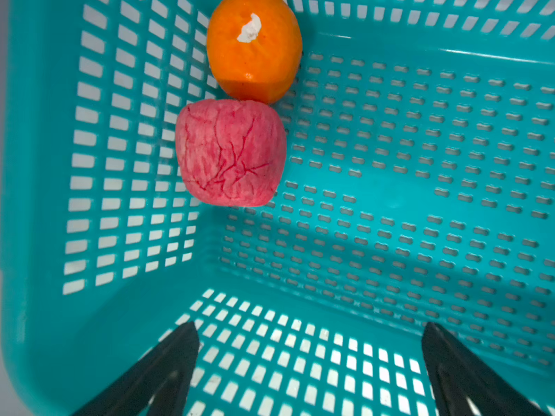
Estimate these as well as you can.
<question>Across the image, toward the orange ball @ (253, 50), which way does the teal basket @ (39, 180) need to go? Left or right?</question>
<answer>Right.</answer>
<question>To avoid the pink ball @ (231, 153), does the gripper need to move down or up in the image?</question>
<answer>Down.</answer>
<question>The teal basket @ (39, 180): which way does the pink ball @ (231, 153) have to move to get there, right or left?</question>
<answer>Left.</answer>
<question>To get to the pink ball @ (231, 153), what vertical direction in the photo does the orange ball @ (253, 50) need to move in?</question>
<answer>Down.</answer>
